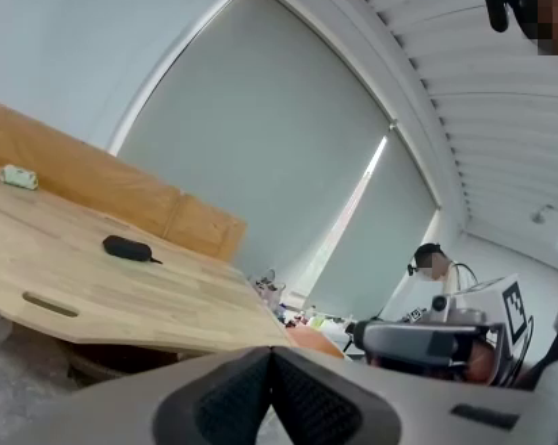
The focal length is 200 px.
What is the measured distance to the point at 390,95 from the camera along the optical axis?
1.629m

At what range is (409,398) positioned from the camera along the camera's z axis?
45 mm

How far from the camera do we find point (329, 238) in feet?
6.020

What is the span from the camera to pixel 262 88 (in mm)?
1245

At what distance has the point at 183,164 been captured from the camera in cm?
112.3

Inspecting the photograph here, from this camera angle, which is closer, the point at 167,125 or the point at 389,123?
the point at 167,125

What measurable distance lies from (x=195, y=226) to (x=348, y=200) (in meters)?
1.361

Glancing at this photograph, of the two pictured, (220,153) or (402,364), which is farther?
(220,153)

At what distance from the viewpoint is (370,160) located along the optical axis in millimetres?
1853

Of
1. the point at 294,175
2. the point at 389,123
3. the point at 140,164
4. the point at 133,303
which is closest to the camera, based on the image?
the point at 133,303

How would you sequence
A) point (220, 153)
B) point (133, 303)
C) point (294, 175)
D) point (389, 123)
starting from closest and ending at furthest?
point (133, 303) < point (220, 153) < point (294, 175) < point (389, 123)

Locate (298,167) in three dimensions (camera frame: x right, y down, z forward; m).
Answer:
(0.147, -0.417, 1.517)

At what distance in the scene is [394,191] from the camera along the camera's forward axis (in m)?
2.125

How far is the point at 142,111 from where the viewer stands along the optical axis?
0.939 metres

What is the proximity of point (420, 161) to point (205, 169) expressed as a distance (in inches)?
92.60

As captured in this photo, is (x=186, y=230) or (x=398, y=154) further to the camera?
(x=398, y=154)

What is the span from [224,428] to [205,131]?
52.20 inches

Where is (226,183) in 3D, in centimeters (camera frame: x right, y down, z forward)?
(-33.3, -25.7, 128.7)

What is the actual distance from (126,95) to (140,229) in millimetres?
665

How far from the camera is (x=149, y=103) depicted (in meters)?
0.947

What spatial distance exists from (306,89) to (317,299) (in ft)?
6.147

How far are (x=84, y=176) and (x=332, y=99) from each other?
1.710m

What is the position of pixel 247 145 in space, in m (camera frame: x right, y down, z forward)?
(-0.202, -0.506, 1.292)
